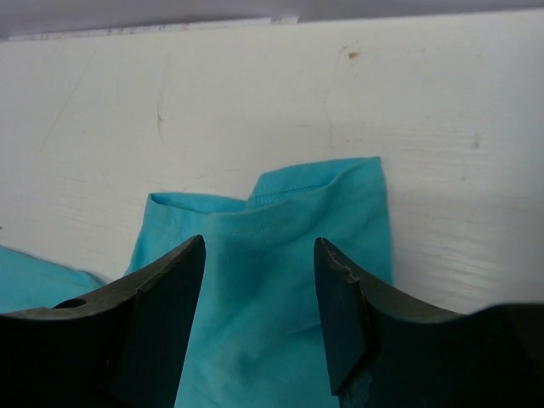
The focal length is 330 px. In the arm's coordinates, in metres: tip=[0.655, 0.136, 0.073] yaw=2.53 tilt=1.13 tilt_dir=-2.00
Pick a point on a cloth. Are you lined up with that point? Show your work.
Cloth: pixel (256, 352)
Where the gripper would land if lowered vertically: (279, 251)
Gap right in the image ≈ -0.014 m
Gap up in the image ≈ -0.053 m
Image right, in the arm's axes = (cos(yaw), sin(yaw)) = (cos(2.53), sin(2.53)) = (-0.819, 0.574)
Image up, in the arm's axes = (-sin(yaw), cos(yaw)) = (-0.574, -0.819)
Move = gap right × image right + gap up × image up = -0.014 × (-0.819, 0.574) + (-0.053) × (-0.574, -0.819) = (0.042, 0.035) m
Goal = tip + move = (0.655, 0.136) + (0.042, 0.035) = (0.697, 0.171) m
Distance to move = √(0.042² + 0.035²) = 0.055 m
Lined up (within 0.02 m)? 0.055 ≥ 0.02, so no
